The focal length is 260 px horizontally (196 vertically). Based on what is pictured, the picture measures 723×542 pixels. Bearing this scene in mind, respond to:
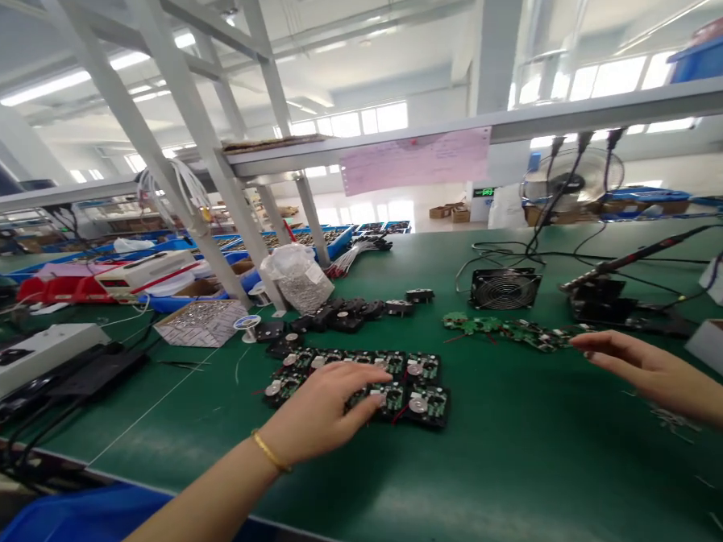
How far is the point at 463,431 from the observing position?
367 millimetres

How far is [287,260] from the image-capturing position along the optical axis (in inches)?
25.02

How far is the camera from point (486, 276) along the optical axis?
1.828 ft

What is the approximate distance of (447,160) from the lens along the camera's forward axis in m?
0.404

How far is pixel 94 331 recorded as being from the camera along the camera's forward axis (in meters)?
0.634

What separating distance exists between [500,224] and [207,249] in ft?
10.596

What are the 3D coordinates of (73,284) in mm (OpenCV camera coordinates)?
(-1044, 63, 934)

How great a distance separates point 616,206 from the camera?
302.2 cm

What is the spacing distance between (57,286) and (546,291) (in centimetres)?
161.1

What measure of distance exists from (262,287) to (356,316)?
12.23 inches

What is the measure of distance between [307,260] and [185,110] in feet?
1.389

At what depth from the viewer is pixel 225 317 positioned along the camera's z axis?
1.928 feet

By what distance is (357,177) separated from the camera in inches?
16.86

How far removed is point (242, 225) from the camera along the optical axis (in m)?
0.535

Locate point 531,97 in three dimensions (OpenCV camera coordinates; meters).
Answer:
(0.238, -0.324, 0.361)

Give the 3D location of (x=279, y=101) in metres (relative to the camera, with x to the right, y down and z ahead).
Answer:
(-0.212, -0.582, 0.663)
